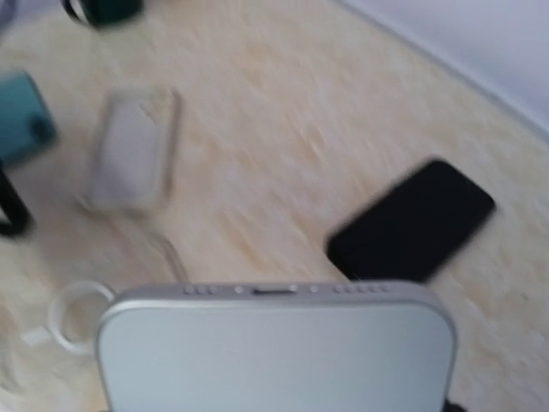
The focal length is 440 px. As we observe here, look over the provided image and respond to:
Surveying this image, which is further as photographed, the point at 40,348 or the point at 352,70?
the point at 352,70

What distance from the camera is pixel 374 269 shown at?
0.322m

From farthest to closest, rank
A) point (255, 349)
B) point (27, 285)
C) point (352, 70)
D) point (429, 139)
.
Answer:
point (352, 70) > point (429, 139) > point (27, 285) > point (255, 349)

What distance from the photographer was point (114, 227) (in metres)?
0.359

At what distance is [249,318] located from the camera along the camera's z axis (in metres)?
0.076

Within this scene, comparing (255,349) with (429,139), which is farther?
(429,139)

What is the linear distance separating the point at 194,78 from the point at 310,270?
262 mm

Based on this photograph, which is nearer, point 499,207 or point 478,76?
point 499,207

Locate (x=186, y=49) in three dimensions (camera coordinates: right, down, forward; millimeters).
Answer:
(-101, -189, 506)

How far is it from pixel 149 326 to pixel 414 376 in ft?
0.172

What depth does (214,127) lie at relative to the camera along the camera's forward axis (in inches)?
16.81

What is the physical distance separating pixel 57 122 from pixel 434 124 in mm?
397

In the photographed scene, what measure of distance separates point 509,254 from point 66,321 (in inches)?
14.23

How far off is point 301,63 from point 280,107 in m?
0.082

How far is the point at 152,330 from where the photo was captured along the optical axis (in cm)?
7.6

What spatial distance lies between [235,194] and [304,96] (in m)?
0.145

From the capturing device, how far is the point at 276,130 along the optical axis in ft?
1.388

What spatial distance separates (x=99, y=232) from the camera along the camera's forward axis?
1.167 ft

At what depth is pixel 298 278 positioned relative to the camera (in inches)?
13.11

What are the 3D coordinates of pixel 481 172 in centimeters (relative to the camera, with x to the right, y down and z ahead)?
(20.2, -3.3, 39.3)

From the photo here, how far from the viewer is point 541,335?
29.8cm

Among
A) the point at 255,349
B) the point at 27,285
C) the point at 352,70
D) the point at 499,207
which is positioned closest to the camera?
the point at 255,349

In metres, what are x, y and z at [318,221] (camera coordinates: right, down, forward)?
(0.040, 0.012, 0.362)
